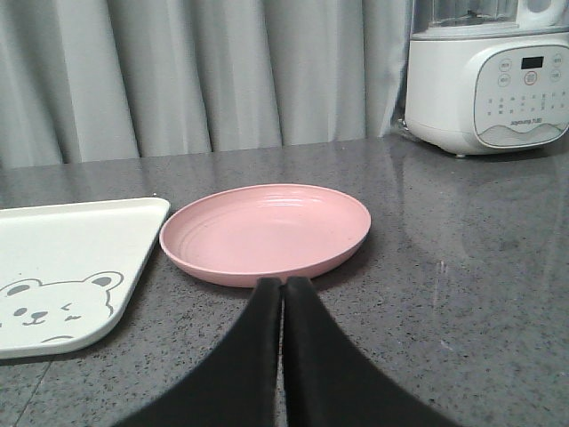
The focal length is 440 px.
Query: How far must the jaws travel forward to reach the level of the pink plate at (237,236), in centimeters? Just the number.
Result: 30.0
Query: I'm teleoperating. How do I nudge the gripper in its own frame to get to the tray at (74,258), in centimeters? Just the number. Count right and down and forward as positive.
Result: [-19.9, 13.3, 27.7]
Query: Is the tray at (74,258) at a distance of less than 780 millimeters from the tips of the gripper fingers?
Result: yes
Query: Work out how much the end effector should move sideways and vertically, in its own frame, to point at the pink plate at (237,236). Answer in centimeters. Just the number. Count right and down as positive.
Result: [-4.4, 12.2]
